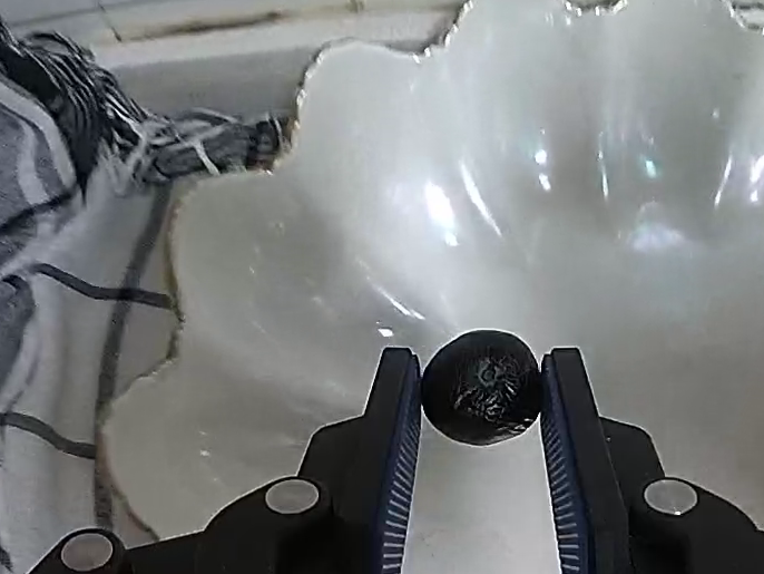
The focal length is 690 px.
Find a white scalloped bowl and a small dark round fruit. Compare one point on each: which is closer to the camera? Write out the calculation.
White scalloped bowl: pixel (650, 183), depth ≈ 23.5 cm
Small dark round fruit: pixel (483, 383), depth ≈ 12.0 cm
Depths: 12.0 < 23.5
Answer: small dark round fruit
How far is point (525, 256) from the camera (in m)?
0.22
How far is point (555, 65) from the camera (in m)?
0.23
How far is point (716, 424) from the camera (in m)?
0.20
